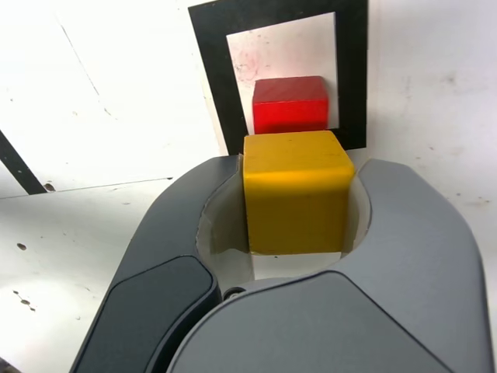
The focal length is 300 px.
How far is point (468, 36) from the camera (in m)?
0.165
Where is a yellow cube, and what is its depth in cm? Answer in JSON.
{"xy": [297, 172], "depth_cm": 10.4}
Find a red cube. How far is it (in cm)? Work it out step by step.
Position in the image: (287, 104)
Edge pixels: (252, 106), (328, 102)
Size in the image = √((328 - 252)² + (106 - 102)²) = 76 px
Physical size ≈ 3.9 cm
Distance from the camera = focal length · physical size / size in the image = 300 · 3.9 / 76 = 15.4 cm
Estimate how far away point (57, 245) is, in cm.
30.7
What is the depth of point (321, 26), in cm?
16.9
